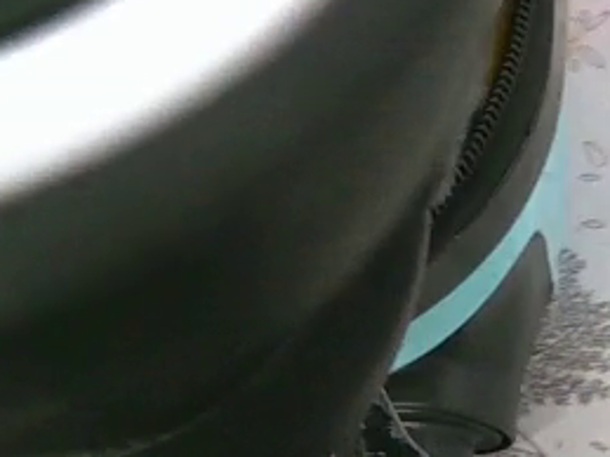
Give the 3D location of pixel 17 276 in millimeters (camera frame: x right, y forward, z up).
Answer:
(-14, 46, -2)

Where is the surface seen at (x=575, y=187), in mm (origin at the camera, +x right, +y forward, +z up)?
(80, 269, 12)

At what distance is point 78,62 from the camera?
48mm

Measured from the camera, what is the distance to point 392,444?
0.105 metres

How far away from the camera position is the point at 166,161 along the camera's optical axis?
47 mm

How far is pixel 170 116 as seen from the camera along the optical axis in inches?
1.87

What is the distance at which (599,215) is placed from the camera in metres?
0.262

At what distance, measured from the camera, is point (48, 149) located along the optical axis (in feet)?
0.153

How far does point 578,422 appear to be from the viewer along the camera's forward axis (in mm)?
237

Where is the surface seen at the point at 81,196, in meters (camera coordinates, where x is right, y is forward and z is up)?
(-0.011, 0.046, 0.002)

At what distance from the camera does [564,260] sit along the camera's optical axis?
0.259m

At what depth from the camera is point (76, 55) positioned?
0.048 meters
